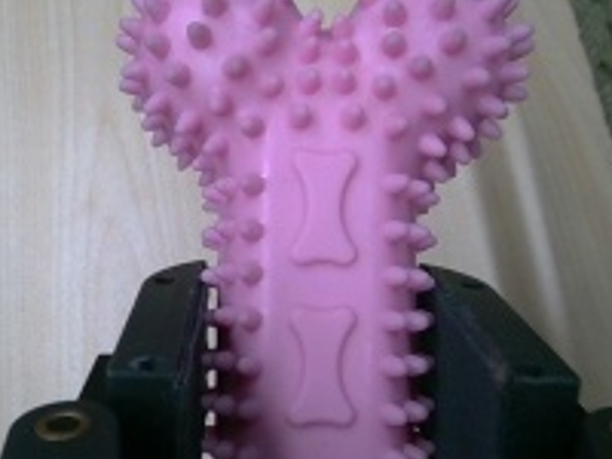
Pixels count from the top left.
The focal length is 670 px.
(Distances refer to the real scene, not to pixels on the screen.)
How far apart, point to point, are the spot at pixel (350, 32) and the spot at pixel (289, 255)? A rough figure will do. ~1 inch
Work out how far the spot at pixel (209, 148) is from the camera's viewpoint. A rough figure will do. ~3 inches
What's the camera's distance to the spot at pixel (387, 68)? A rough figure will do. ~3 inches
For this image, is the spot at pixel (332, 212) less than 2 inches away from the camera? No
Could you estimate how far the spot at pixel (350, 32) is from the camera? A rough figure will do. ~3 inches
